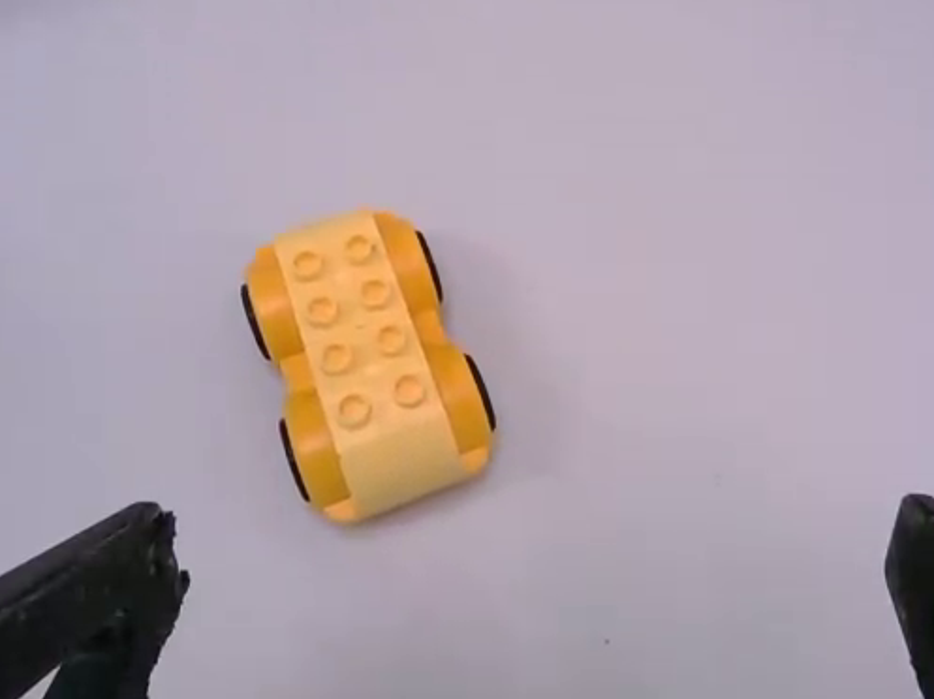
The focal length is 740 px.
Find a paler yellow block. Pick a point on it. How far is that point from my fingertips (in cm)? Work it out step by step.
Where the fingertips would meet: pixel (534, 542), depth ≈ 9.5 cm
Paler yellow block: pixel (389, 423), depth ≈ 20.2 cm
Forward = object depth − fingertip depth = 20.2 − 9.5 = 10.7 cm
Right of the fingertips ≈ -3.9 cm
Down from the fingertips ≈ 0.7 cm
Straight-line distance = √(forward² + right² + down²) = √(10.7² + (-3.9)² + 0.7²) = 11.4 cm
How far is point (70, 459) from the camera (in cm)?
22.7
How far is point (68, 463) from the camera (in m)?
0.227
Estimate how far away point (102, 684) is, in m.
0.081
